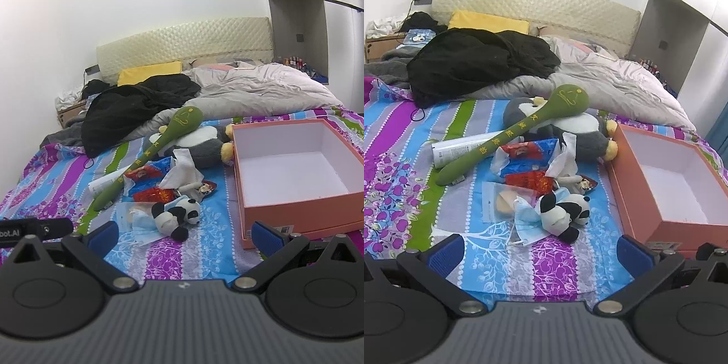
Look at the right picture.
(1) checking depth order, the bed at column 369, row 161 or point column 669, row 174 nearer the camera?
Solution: bed at column 369, row 161
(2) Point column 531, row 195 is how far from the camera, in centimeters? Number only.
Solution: 48.1
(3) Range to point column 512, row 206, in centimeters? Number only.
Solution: 45.0
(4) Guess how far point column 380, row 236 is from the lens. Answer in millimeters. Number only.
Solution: 319
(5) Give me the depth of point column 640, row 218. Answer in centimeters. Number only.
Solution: 43.0
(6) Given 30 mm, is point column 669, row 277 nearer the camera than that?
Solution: no
